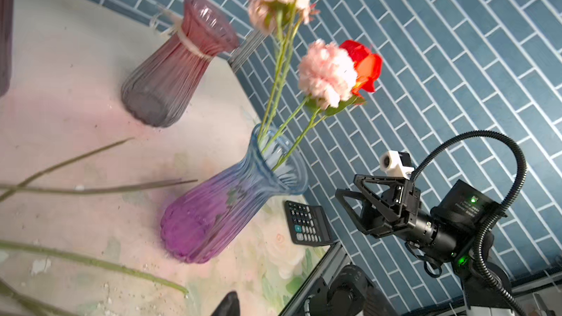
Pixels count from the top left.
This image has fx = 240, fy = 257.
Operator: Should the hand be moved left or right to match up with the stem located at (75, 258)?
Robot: left
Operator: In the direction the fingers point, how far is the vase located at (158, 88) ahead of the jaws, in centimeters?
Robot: 36.0 cm
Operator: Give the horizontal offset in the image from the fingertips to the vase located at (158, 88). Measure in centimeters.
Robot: left 24.0 cm
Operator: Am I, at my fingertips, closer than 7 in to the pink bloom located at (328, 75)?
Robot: no
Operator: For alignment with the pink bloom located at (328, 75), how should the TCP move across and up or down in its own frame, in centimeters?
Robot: right 3.5 cm and up 4.7 cm
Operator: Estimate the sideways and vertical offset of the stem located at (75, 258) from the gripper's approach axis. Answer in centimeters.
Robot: left 25.9 cm and down 12.7 cm
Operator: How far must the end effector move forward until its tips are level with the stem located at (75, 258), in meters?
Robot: 0.141 m
